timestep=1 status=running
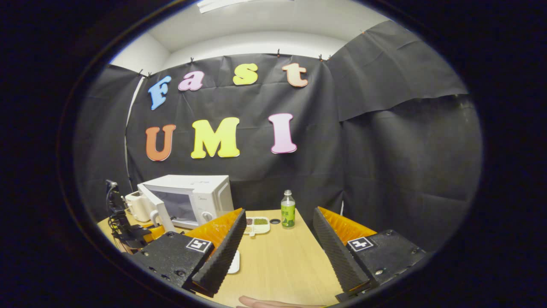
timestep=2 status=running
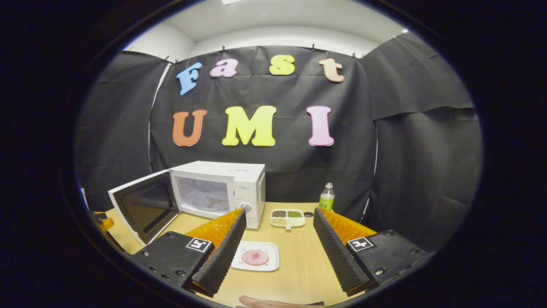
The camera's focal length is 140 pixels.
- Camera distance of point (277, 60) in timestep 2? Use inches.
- 32.0 inches.
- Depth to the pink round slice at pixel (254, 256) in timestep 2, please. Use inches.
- 12.5 inches.
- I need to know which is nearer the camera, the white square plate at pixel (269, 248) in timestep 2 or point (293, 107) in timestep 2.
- The white square plate at pixel (269, 248) in timestep 2.
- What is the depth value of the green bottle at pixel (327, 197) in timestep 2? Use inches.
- 21.1 inches.
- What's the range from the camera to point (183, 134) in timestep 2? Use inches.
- 32.4 inches.
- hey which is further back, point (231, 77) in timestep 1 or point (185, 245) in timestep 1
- Point (231, 77) in timestep 1.
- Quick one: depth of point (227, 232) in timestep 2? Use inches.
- 3.6 inches.
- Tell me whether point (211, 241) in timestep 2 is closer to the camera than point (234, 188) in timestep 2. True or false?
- True.
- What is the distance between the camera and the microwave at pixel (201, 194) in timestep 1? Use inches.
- 17.3 inches.
